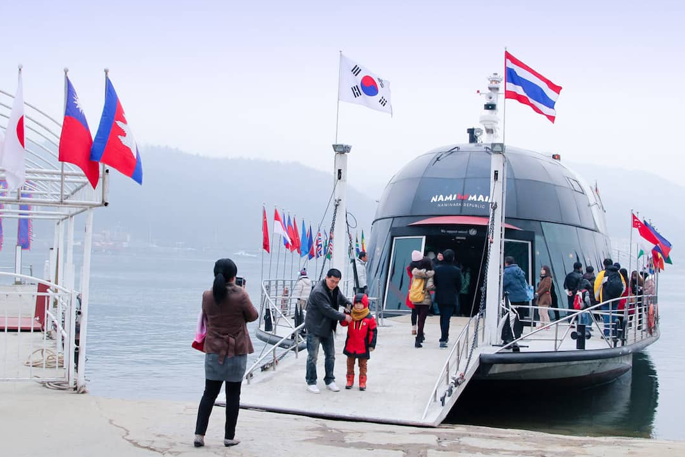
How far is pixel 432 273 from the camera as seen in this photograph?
40.8 feet

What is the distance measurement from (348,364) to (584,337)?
453 cm

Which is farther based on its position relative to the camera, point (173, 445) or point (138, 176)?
point (138, 176)

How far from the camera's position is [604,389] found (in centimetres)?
1581

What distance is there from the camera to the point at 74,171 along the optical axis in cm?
1029

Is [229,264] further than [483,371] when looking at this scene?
No

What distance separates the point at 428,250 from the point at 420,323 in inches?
209

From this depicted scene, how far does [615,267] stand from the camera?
1478 cm

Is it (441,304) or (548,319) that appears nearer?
(441,304)

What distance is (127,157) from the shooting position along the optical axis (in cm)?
951

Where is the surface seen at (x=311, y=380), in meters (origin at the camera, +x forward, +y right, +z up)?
(9.98, -0.39, -1.91)

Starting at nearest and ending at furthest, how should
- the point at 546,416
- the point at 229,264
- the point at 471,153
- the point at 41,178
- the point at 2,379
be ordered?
the point at 229,264, the point at 2,379, the point at 41,178, the point at 546,416, the point at 471,153

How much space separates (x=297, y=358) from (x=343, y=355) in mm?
729

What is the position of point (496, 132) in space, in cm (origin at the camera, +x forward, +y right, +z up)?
(1893, 370, 229)

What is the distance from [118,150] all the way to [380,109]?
641 centimetres

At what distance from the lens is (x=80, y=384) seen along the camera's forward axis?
9.18 metres

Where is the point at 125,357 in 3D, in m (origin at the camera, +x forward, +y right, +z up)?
(23.44, -6.42, -3.81)

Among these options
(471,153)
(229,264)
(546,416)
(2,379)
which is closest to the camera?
(229,264)

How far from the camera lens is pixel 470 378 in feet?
37.2

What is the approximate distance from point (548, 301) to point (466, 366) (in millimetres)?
5531

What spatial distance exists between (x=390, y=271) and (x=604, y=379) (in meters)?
5.36

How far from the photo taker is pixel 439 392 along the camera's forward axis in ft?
32.8

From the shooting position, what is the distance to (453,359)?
38.7ft
